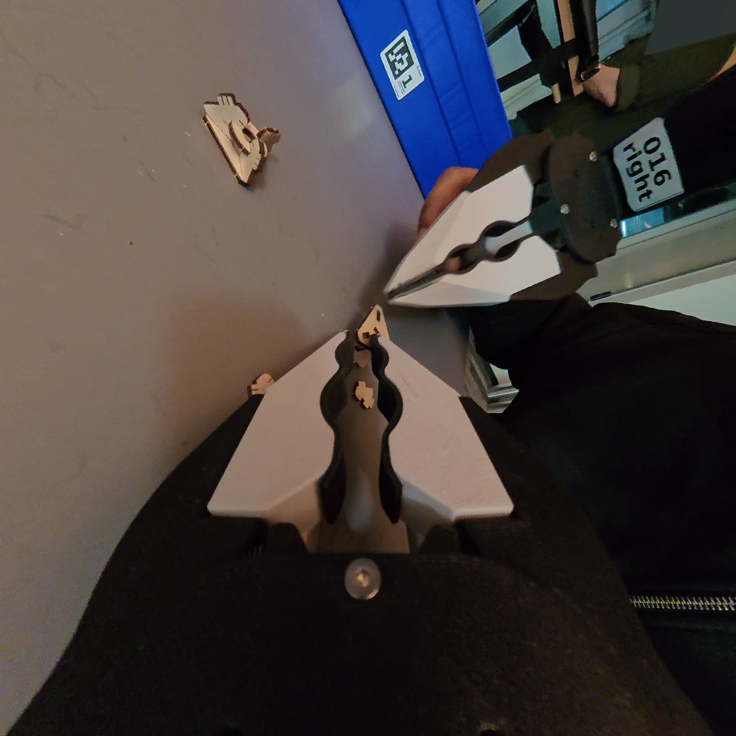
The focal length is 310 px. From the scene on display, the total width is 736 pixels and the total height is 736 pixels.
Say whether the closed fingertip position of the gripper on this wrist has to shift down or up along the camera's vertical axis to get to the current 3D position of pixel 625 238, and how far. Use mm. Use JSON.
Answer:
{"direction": "up", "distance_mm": 1323}

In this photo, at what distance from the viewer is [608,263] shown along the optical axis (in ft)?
10.33

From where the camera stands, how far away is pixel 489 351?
1.363 ft

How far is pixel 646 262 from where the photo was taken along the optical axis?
2905mm

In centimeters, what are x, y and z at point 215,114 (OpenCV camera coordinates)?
(-6.3, -10.5, 12.8)

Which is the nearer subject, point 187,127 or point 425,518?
point 425,518

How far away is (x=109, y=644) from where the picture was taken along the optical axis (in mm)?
46

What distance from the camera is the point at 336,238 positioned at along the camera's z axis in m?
0.20

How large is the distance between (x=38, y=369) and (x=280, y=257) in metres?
0.10

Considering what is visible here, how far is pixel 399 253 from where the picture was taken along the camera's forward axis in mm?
275

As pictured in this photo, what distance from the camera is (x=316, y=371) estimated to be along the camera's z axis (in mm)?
106

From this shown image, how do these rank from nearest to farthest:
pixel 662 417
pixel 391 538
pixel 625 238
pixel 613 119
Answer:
pixel 391 538, pixel 662 417, pixel 613 119, pixel 625 238

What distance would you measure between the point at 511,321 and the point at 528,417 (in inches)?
4.64

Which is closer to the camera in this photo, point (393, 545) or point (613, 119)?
point (393, 545)

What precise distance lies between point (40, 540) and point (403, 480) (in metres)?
0.08

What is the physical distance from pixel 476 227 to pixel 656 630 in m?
0.27

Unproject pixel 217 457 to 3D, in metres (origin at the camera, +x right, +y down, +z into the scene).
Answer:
(-0.037, 0.022, 0.075)

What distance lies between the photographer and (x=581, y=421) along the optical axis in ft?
0.92

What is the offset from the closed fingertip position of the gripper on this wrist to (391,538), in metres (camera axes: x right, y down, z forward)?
(0.013, 0.108, 0.018)

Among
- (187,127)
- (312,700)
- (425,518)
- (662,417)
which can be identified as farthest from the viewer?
(662,417)

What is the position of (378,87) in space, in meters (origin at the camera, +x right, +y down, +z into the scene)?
(0.011, -0.289, 0.319)

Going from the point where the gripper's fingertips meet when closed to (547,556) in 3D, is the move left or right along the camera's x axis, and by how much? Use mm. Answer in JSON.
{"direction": "right", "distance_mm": 33}

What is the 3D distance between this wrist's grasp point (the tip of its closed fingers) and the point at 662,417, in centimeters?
26.4

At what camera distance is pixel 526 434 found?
0.30 metres

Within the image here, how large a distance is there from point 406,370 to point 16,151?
12.1cm

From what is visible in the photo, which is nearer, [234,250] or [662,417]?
[234,250]
